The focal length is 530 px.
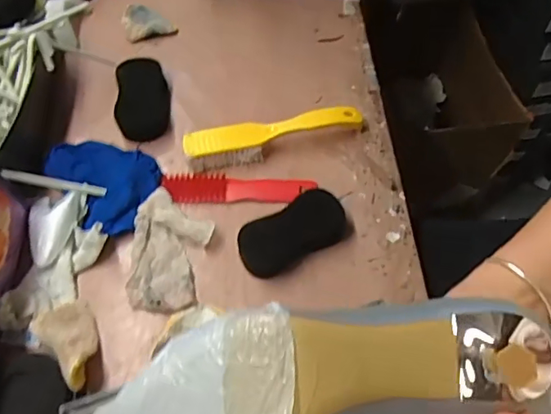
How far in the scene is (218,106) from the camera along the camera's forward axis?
758mm

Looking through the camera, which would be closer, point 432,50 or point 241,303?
point 241,303

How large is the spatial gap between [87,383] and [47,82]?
38.3 cm

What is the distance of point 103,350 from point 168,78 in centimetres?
37.8

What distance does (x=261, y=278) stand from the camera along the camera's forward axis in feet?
1.979

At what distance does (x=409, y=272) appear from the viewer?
23.74 inches

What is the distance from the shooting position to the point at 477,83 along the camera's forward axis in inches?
46.68

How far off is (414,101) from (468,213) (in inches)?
13.60

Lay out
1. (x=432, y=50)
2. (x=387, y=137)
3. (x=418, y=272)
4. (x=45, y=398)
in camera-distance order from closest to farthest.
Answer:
1. (x=45, y=398)
2. (x=418, y=272)
3. (x=387, y=137)
4. (x=432, y=50)

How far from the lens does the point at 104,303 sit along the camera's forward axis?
0.608 metres

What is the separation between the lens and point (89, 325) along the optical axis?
0.579 m

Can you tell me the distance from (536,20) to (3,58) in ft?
3.090

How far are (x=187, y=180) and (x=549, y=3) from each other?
2.559 feet

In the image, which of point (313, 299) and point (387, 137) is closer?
point (313, 299)

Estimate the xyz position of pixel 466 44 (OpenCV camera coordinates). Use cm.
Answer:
(44.0, -37.4, 120.3)

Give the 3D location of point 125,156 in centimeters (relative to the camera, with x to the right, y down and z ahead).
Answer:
(-19.0, -6.4, 67.9)

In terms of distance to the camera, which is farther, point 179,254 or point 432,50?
point 432,50

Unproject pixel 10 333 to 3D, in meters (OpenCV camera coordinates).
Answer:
(-0.282, 0.134, 0.582)

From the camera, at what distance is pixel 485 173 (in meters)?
1.229

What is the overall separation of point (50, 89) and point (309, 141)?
1.131ft

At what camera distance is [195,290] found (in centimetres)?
59.5

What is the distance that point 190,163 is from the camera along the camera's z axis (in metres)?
0.669

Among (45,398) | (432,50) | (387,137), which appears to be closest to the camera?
(45,398)
